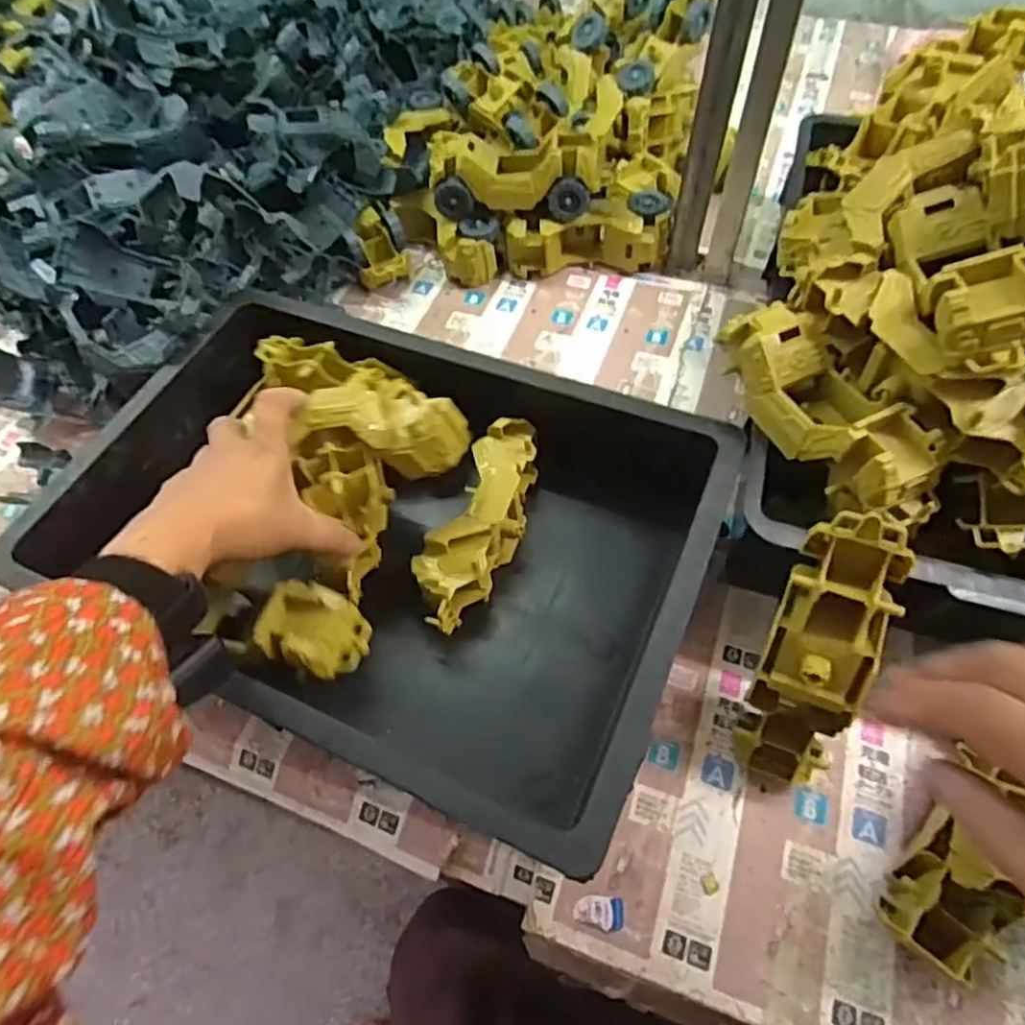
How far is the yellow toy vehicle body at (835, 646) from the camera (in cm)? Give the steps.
Endpoints: (876, 511), (767, 782)
True size: about 17.5 cm
Size in the image = sqrt((876 - 767)^2 + (782 - 511)^2) = 292 px
Focal length: about 690 px
Distance = focal length * true size / size in the image = 690 * 17.5 / 292 = 41.4 cm
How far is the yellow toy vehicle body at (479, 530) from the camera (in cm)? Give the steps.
Endpoints: (533, 428), (429, 622)
True size: about 16.8 cm
Size in the image = sqrt((533 - 429)^2 + (622 - 428)^2) = 220 px
Distance = focal length * true size / size in the image = 690 * 16.8 / 220 = 52.7 cm
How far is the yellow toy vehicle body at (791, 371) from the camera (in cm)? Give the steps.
Endpoints: (736, 316), (844, 449)
True size: about 11.2 cm
Size in the image = sqrt((844 - 736)^2 + (449 - 316)^2) = 171 px
Distance = focal length * true size / size in the image = 690 * 11.2 / 171 = 45.2 cm
